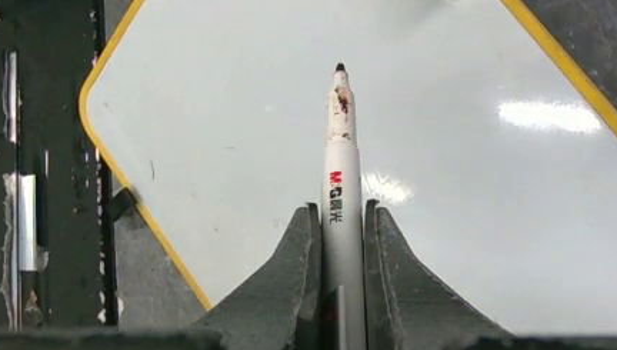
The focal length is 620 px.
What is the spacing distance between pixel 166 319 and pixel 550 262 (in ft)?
0.899

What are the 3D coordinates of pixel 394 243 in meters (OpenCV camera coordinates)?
(0.016, 0.013, 0.115)

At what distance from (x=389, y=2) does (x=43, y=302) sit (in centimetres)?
32.6

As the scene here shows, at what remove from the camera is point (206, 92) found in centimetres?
36.8

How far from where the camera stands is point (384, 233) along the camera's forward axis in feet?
0.397

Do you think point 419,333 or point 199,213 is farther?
point 199,213

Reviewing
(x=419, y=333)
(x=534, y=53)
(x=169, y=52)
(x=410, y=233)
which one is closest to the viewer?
(x=419, y=333)

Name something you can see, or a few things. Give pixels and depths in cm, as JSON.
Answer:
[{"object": "marker", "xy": [340, 149], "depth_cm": 15.8}]

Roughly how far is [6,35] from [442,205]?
14.60 inches

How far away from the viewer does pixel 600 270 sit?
26.7 cm

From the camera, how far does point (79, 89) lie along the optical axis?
0.478 meters

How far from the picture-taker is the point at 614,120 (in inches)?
9.84

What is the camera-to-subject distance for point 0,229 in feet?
1.509

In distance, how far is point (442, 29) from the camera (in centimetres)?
27.7

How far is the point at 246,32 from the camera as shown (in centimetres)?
33.9

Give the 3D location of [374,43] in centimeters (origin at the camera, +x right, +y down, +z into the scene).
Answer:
(3.3, -6.4, 29.7)

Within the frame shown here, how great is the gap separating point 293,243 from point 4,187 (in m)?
0.414

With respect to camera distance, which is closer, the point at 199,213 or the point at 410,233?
the point at 410,233
